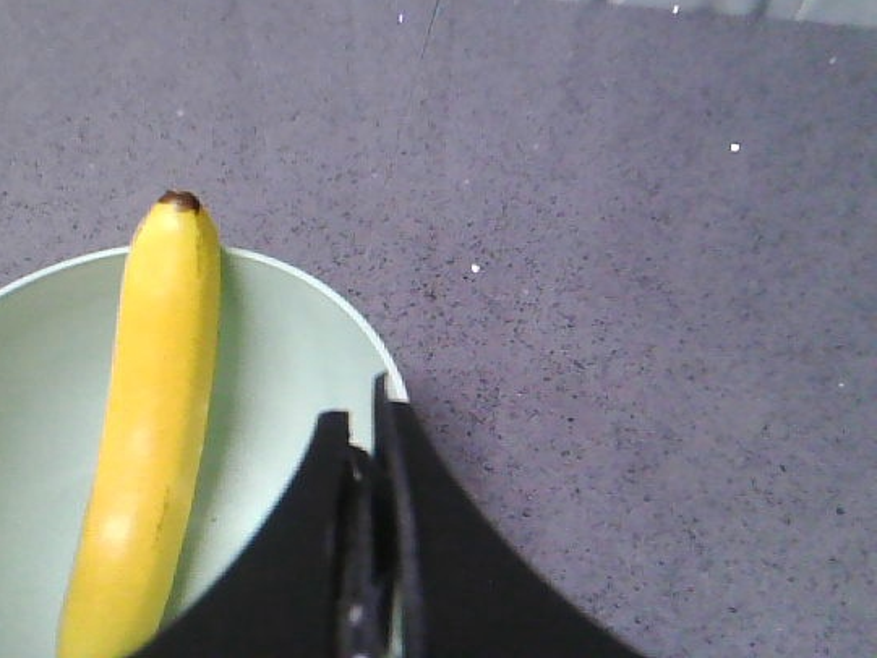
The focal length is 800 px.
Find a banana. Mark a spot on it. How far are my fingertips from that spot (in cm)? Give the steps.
Where the fingertips would meet: at (373, 469), depth: about 11.7 cm
Banana: at (161, 373), depth: about 30.6 cm
Forward = object depth - fingertip depth = 30.6 - 11.7 = 18.9 cm
Right of the fingertips: about -7.6 cm
Down from the fingertips: about 1.5 cm
Straight-line distance = sqrt(forward^2 + right^2 + down^2) = sqrt(18.9^2 + (-7.6)^2 + 1.5^2) = 20.4 cm
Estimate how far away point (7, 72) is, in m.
0.600
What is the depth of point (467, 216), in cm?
48.8
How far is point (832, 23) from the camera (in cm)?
62.2
